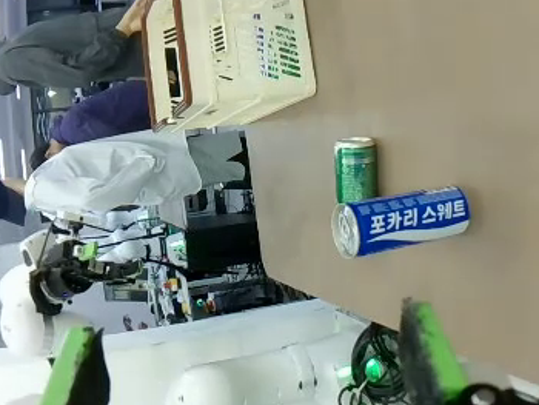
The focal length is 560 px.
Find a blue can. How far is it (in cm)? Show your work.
Position in the image: (401, 224)
Edge pixels: (397, 195), (405, 245)
Apparent span = sqrt((405 - 397)**2 + (245 - 195)**2) = 51 px
Real span ~ 4.8 cm
Depth = focal length * real span / apparent span = 560 * 4.8 / 51 = 52.7 cm
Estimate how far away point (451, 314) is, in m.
0.57
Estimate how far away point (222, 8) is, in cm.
78.9
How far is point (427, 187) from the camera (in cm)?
59.2
